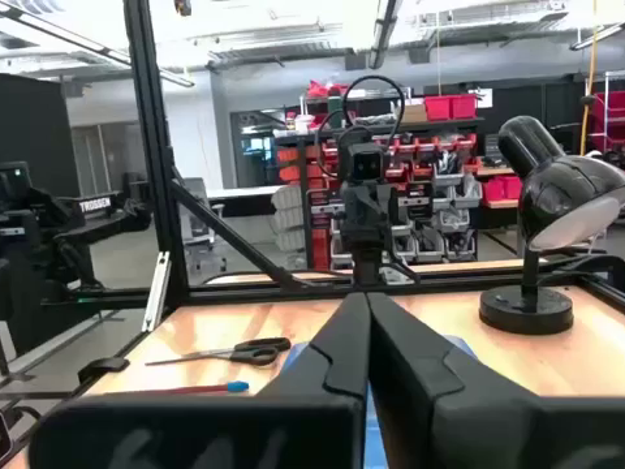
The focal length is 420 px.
Estimate depth: pixel (604, 263). [millimeters] Answer: 703mm
how far pixel (604, 263) from pixel (98, 304)
[millimeters] Answer: 920mm
If I'm looking through this camera, how far away is pixel (487, 52)? [millimeters] Answer: 4613mm
Tell me by how much pixel (244, 138) is farther from the camera than pixel (143, 325). [millimeters] Answer: 4269mm
ok so pixel (606, 164) and pixel (98, 304), which one is further away from the camera in this shot Answer: pixel (98, 304)
How far away from the viewer does pixel (237, 295) sit? [millimeters] Answer: 774mm
